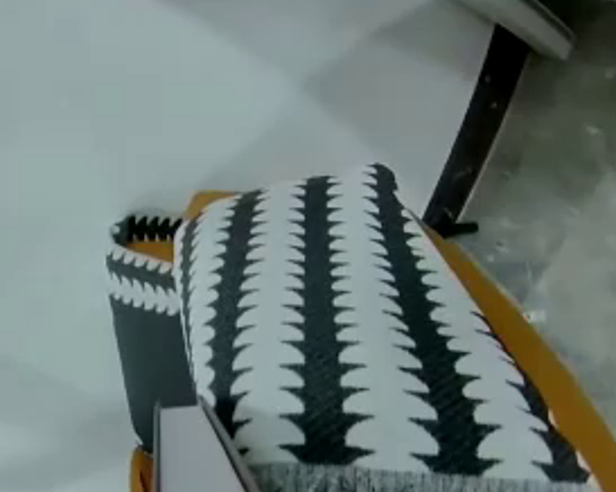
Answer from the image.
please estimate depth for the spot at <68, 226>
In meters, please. 0.428 meters
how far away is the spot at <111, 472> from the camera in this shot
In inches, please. 30.1 inches
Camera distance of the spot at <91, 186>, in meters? 0.420 meters
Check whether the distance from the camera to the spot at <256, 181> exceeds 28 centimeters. Yes
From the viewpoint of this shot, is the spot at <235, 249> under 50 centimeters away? Yes
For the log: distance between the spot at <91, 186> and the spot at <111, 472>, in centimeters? 90.2 centimeters
